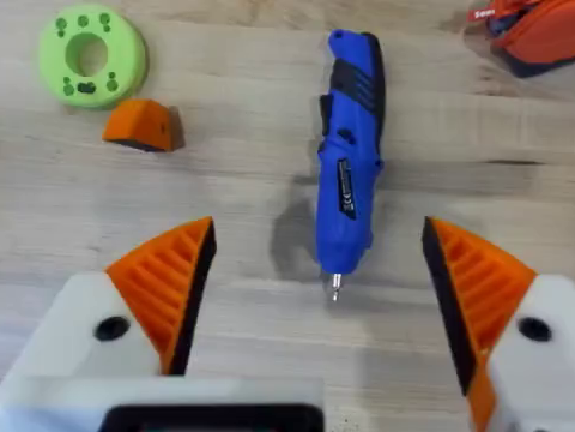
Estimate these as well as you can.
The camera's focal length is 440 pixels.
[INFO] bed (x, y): not in view
[INFO] the surface at (x=94, y=219) vs the blue screwdriver at pixel (x=350, y=172) depth delta (mm): 64
[INFO] the surface at (x=392, y=145) camera depth (mm): 389
